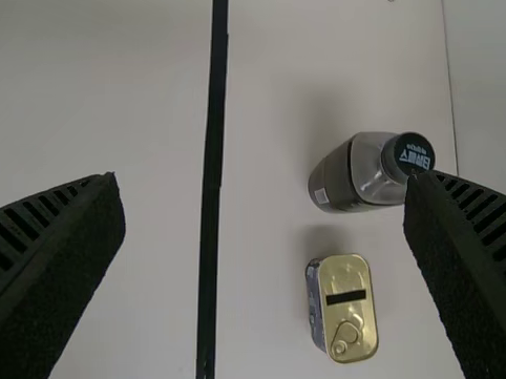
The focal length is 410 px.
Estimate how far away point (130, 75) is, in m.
0.432
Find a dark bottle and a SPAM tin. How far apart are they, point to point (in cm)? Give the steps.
Dark bottle: at (339, 180), depth ≈ 37.4 cm
SPAM tin: at (350, 310), depth ≈ 40.1 cm
Difference in the image plane ≈ 12.9 cm
Depth difference = 40.1 − 37.4 = 2.7 cm
Total distance = √(difference in the image plane² + depth difference²) = √(12.9² + 2.7²) = 13.2 cm
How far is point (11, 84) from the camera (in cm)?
39.5
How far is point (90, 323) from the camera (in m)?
0.371
